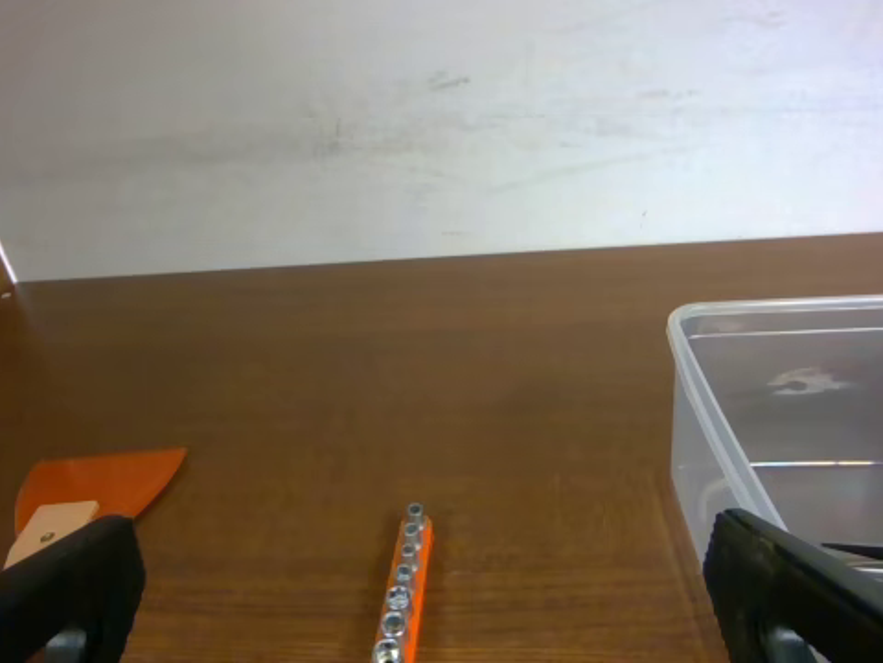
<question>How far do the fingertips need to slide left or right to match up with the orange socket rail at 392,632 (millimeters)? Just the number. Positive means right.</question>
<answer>-14</answer>
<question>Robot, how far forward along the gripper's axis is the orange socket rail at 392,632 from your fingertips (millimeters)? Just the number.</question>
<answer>93</answer>
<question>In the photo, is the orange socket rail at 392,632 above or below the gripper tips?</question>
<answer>below</answer>
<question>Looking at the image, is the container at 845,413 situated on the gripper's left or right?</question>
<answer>right</answer>
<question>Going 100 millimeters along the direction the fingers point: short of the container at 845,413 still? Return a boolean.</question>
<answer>true</answer>
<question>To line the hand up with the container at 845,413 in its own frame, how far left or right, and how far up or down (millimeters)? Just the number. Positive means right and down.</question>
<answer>[223, 106]</answer>
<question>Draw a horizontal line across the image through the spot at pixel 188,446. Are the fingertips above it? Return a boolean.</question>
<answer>false</answer>
